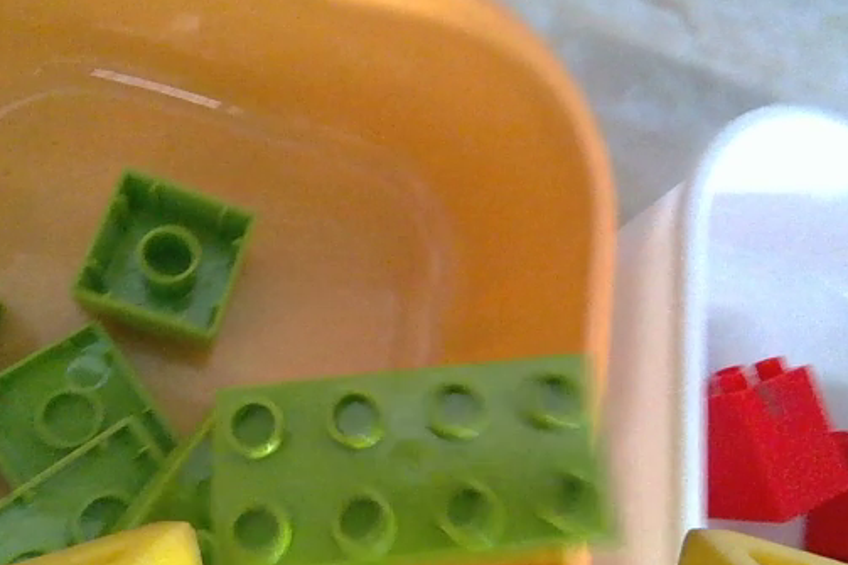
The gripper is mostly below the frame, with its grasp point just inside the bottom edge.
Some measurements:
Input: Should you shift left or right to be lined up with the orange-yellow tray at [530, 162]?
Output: right
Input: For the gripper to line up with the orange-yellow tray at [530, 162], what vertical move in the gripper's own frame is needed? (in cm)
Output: 3.5 cm up
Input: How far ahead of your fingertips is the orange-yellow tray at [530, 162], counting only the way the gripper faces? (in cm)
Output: 9.3 cm
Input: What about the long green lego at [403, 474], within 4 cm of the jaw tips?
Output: yes
